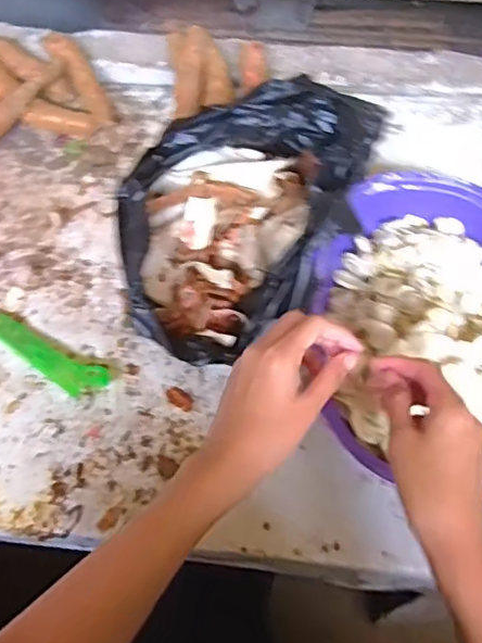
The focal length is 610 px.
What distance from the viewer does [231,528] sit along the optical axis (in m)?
0.542

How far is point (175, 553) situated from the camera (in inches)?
15.15

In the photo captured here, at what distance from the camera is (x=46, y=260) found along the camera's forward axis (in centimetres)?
65.7

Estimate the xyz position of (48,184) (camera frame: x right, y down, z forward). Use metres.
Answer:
(-0.232, -0.166, 0.707)

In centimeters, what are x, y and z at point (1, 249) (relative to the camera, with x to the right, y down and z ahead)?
(-26.7, -8.2, 66.3)

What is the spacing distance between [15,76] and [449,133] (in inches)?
21.90

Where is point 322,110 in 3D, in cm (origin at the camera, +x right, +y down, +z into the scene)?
(8.0, -20.7, 57.5)

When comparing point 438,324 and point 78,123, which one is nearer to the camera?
point 438,324

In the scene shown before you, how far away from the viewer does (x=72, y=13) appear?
4.023 ft

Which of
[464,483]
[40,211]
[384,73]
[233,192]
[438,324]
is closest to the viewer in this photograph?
[464,483]

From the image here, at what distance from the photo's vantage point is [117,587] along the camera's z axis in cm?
37.5

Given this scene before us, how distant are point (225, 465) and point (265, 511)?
6.68 inches

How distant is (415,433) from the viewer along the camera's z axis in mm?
385

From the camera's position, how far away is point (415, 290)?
22.50 inches

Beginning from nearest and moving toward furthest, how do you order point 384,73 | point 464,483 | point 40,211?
point 464,483 < point 40,211 < point 384,73

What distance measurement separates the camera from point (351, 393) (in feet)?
1.746

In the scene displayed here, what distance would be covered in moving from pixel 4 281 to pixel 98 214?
12.8 centimetres

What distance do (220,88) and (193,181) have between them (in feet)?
0.622

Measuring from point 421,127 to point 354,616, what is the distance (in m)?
0.753

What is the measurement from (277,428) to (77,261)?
0.353 metres

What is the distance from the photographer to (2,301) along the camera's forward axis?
0.630m

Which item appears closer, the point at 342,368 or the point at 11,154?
the point at 342,368

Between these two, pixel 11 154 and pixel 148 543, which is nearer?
pixel 148 543
